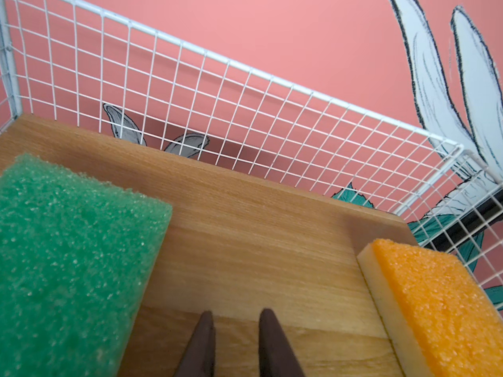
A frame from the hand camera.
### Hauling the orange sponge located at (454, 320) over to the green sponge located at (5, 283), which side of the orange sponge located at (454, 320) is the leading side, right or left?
Left

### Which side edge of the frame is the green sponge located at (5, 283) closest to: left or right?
Left

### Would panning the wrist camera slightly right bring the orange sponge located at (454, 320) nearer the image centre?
Yes

